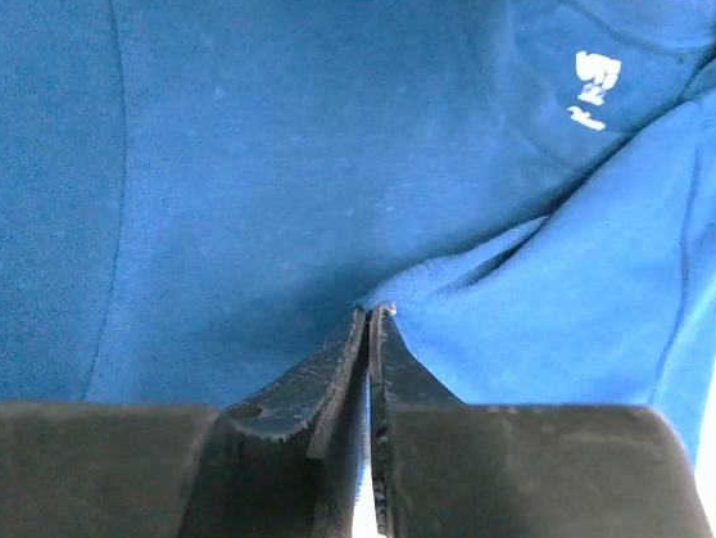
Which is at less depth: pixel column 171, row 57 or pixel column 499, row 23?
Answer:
Pixel column 171, row 57
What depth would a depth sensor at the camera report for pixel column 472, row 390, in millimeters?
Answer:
Approximately 204mm
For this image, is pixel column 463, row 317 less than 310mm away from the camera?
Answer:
Yep
